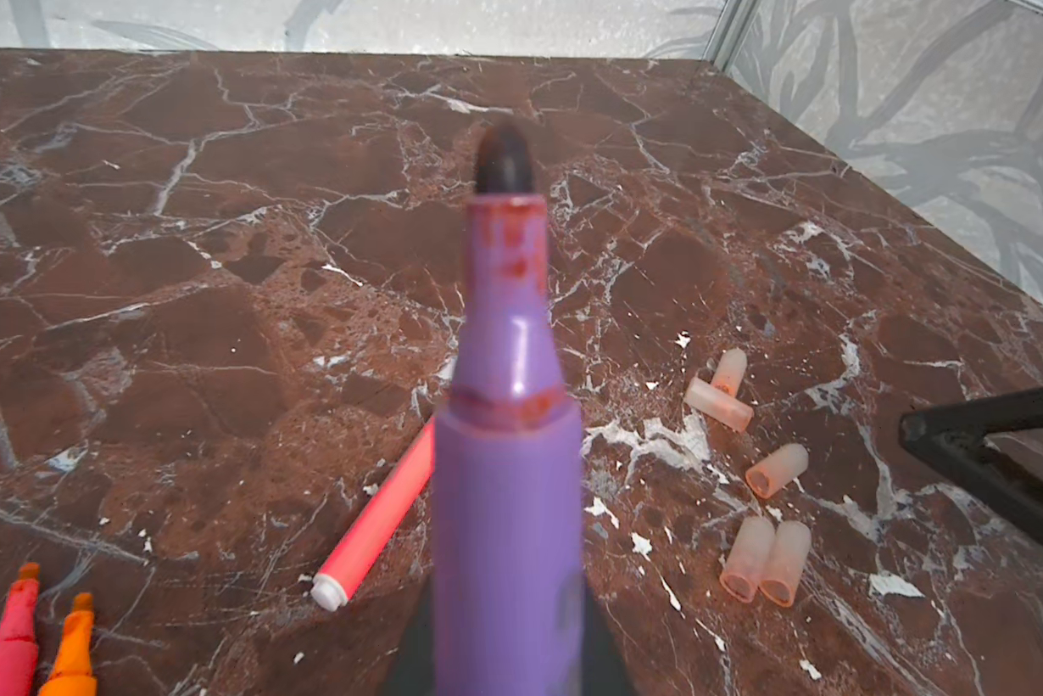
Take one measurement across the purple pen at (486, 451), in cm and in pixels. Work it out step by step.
Physical size: about 1.5 cm
Opposite edges: (436, 452), (579, 450)
Apparent size = sqrt((579 - 436)^2 + (452 - 450)^2) = 143 px
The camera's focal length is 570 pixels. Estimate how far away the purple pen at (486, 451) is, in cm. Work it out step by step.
Depth = focal length * physical size / apparent size = 570 * 1.5 / 143 = 6.0 cm
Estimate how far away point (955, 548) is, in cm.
30.9
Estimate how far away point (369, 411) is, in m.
0.284
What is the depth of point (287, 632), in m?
0.210
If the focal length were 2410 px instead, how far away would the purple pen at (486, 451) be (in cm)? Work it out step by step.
Depth = focal length * physical size / apparent size = 2410 * 1.5 / 143 = 25.3 cm
